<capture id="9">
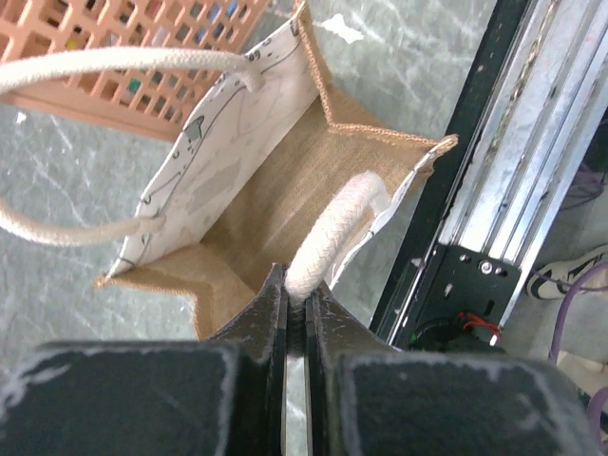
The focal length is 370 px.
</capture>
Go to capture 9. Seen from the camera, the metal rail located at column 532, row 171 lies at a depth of 0.337 metres.
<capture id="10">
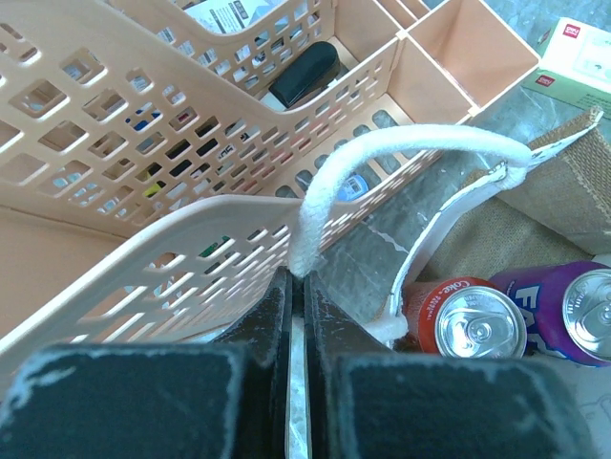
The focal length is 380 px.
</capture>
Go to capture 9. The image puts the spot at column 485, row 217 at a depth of 0.348 metres.
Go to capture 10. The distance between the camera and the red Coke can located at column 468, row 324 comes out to 0.221 metres.
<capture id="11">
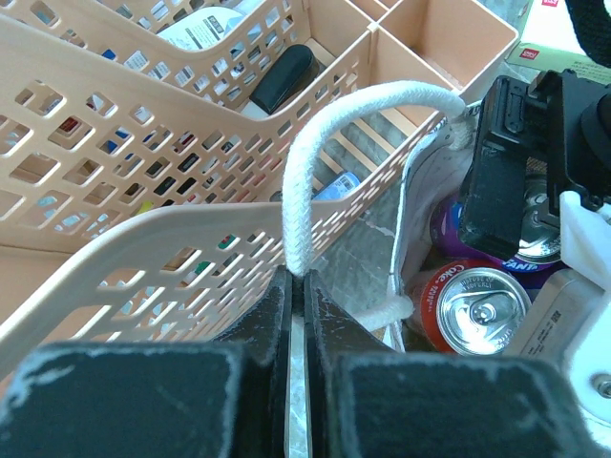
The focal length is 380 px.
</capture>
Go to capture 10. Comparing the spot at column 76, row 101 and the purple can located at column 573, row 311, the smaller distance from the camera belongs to the spot at column 76, row 101.
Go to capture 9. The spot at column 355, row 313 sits 0.376 metres from the camera.
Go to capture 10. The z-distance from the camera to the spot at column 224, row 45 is 0.283 metres.
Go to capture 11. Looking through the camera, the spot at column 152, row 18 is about 0.323 metres away.
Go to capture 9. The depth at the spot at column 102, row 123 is 0.258 metres.
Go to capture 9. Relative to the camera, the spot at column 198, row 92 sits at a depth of 0.348 metres.
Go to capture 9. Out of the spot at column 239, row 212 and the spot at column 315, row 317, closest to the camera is the spot at column 315, row 317.
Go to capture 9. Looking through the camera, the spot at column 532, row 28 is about 0.325 metres away.
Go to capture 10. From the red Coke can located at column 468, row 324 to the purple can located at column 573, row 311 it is 0.062 metres.
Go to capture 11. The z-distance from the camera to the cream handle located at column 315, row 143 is 0.123 metres.
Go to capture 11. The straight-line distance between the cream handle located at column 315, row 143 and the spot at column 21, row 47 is 0.098 metres.
